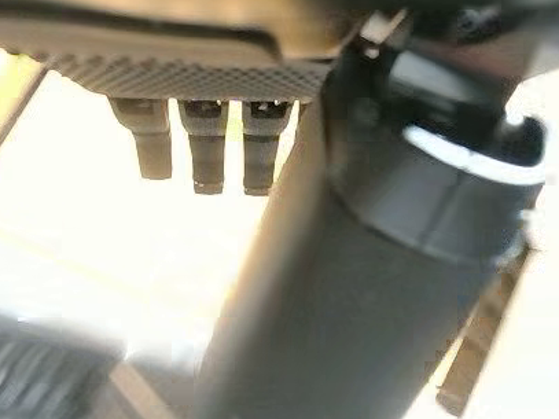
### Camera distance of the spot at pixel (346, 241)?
6 centimeters

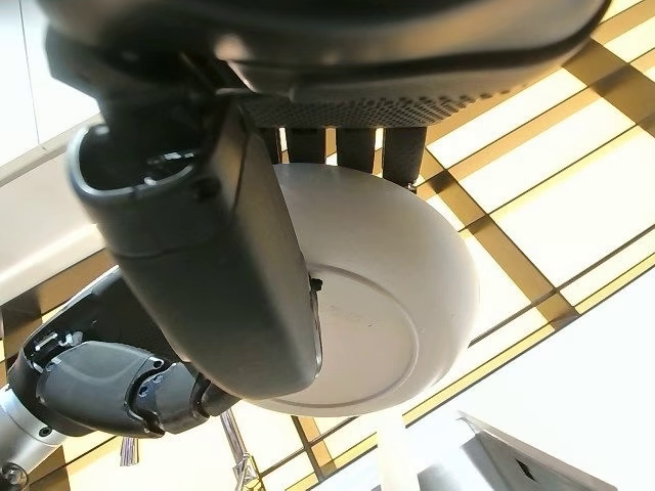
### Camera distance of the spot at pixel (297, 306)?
7 centimeters

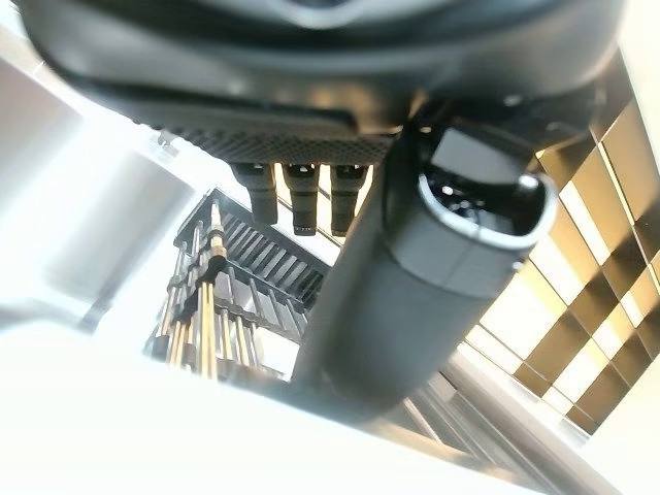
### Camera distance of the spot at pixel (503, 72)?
5 centimeters

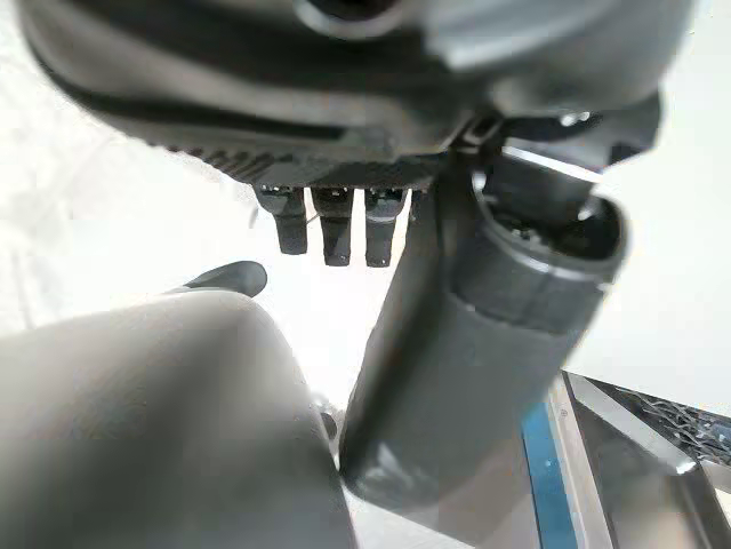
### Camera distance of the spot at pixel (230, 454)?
7 centimeters

